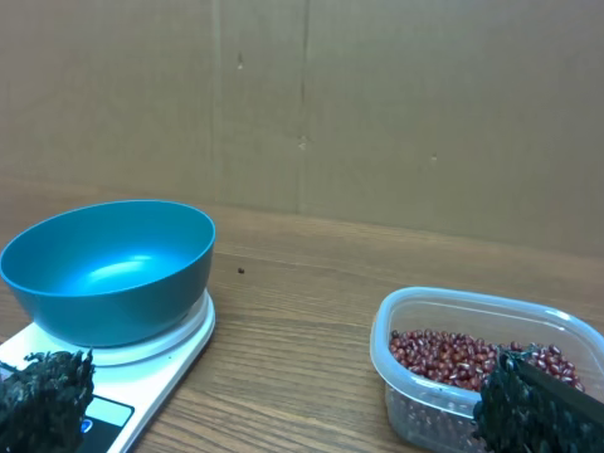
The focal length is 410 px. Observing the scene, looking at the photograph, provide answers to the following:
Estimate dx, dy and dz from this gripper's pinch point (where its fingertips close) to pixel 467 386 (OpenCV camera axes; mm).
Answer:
(115, 75, 185)

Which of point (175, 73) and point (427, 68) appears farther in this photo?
point (175, 73)

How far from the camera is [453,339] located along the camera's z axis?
32.7cm

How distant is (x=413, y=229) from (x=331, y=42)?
290 millimetres

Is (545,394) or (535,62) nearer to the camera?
(545,394)

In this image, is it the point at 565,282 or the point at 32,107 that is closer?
the point at 565,282

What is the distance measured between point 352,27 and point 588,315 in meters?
0.438

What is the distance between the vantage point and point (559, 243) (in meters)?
0.568

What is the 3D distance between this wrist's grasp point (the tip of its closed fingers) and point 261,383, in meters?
0.258

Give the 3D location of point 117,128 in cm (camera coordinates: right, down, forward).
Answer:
(-31.2, -16.5, 68.1)

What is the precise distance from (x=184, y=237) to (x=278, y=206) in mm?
274

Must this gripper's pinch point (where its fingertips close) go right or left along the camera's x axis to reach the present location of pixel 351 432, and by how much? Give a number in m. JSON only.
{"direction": "right", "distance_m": 0.038}

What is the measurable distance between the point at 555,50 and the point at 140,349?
55.1cm

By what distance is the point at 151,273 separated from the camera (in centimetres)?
39.8

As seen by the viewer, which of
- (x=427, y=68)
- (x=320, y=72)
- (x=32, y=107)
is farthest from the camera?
(x=32, y=107)

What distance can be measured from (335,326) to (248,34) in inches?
16.52

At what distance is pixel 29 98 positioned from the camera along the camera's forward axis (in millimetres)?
705

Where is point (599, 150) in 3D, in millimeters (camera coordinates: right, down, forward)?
(371, -95, 513)

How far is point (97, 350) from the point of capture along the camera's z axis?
30.2 cm

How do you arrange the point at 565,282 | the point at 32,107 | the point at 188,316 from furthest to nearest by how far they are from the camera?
1. the point at 32,107
2. the point at 565,282
3. the point at 188,316

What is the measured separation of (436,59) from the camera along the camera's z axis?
1.716ft

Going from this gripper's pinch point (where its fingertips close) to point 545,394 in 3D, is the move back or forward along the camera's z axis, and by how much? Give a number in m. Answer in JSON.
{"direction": "back", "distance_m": 0.019}

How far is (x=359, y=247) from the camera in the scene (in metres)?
0.559

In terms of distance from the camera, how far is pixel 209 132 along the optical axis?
64.1cm

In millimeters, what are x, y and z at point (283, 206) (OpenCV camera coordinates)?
(-30, -31, 656)

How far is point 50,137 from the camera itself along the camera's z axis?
2.375 feet

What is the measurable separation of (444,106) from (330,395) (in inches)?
15.74
